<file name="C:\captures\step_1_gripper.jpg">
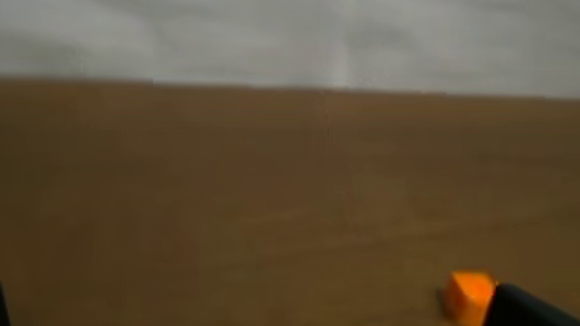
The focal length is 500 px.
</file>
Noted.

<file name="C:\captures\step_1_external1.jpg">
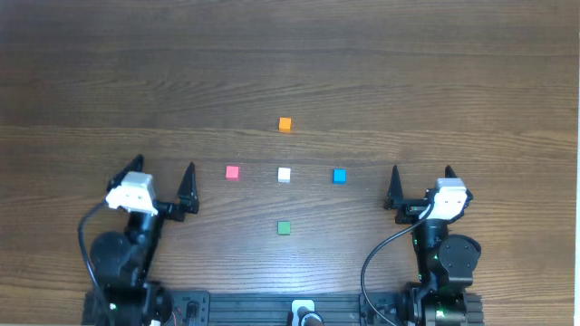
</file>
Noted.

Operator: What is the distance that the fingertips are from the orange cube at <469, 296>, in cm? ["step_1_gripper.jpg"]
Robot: The fingertips are 29.6 centimeters from the orange cube at <469, 296>.
